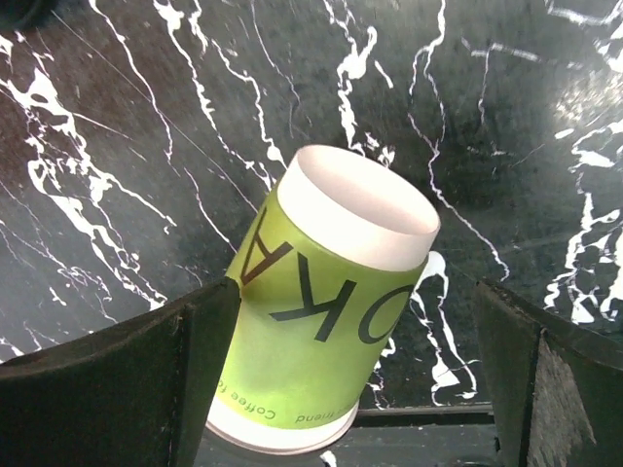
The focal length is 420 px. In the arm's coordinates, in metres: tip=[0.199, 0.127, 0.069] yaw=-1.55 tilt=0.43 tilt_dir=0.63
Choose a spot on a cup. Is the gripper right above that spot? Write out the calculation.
Cup: pixel (332, 257)
Going straight down, the gripper lands at: (352, 287)
Error right in the image ≈ -0.003 m
Error up in the image ≈ 0.019 m
Image right, in the arm's axes = (cos(yaw), sin(yaw)) = (cos(-1.55), sin(-1.55)) = (0.021, -1.000)
Image up, in the arm's axes = (-sin(yaw), cos(yaw)) = (1.000, 0.021)
Move = error right × image right + error up × image up = -0.003 × (0.021, -1.000) + 0.019 × (1.000, 0.021) = (0.019, 0.003) m
Goal = tip + move = (0.199, 0.127) + (0.019, 0.003) = (0.218, 0.130) m
Distance to move = √(0.019² + 0.003²) = 0.019 m
Lined up (within 0.02 m)? 0.019 < 0.02, so yes
